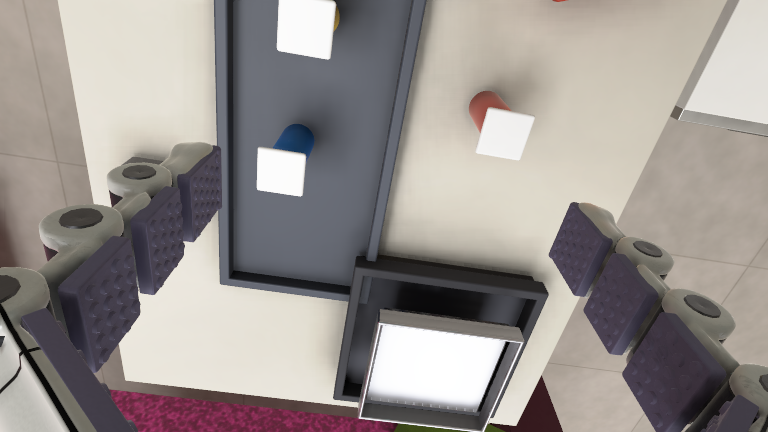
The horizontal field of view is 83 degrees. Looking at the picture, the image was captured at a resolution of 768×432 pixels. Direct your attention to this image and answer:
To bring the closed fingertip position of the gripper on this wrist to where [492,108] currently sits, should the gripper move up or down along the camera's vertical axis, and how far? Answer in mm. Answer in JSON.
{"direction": "up", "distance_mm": 69}

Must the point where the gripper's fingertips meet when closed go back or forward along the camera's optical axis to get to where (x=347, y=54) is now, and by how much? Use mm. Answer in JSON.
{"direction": "forward", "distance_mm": 193}

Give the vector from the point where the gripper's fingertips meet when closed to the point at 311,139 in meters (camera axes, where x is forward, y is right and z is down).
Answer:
(0.216, -0.064, -0.059)

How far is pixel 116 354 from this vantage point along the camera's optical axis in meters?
1.528

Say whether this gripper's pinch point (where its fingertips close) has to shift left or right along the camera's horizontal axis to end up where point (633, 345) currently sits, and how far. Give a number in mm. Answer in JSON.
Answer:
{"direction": "right", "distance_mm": 63}

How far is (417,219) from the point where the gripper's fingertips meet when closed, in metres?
0.276

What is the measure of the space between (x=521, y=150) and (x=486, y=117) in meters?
0.036

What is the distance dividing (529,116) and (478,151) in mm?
41

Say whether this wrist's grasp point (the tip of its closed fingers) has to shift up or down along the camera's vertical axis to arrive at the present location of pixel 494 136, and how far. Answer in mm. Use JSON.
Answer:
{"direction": "up", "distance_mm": 52}

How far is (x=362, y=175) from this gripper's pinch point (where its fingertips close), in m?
0.247

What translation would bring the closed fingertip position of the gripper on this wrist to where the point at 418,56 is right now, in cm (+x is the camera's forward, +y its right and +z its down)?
(20.1, 2.4, -12.3)

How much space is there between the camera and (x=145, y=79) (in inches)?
14.21

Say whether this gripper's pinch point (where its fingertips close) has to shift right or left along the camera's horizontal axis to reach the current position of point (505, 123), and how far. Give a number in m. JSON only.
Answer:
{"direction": "right", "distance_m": 0.080}

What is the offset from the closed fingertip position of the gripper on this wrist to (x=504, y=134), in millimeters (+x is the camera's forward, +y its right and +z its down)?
(158, 81, -53)

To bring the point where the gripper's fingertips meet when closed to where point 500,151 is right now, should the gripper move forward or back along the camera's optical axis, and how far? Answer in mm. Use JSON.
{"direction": "forward", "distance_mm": 164}

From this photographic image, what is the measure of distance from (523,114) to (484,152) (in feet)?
0.119

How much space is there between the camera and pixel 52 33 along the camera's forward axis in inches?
40.05

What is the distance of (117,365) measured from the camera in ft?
5.102

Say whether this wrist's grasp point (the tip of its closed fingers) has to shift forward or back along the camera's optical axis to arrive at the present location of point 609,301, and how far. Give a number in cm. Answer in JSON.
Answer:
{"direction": "back", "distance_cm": 2.8}

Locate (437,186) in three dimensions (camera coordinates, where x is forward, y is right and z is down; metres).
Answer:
(0.407, 0.050, -0.027)
